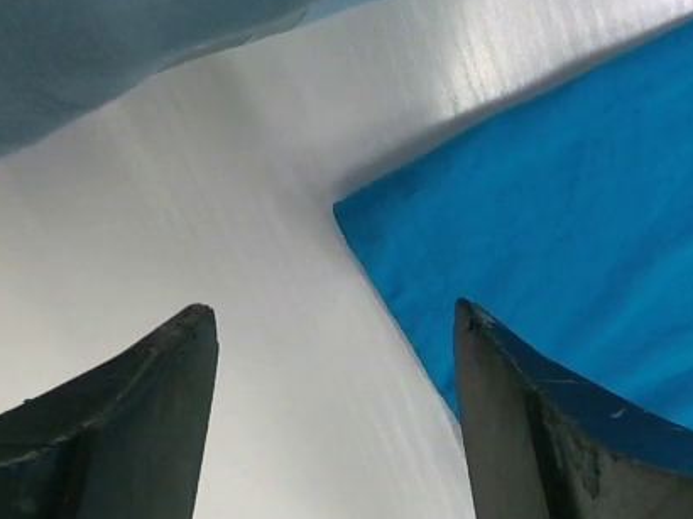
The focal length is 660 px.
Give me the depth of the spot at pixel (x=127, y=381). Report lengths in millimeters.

Approx. 97 mm.

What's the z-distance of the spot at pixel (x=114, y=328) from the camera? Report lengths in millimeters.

Approx. 201 mm.

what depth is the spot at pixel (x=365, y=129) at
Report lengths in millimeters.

Approx. 169 mm.

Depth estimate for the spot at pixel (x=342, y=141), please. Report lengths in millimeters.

Approx. 171 mm.

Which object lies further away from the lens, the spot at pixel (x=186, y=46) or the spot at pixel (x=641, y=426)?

The spot at pixel (x=186, y=46).

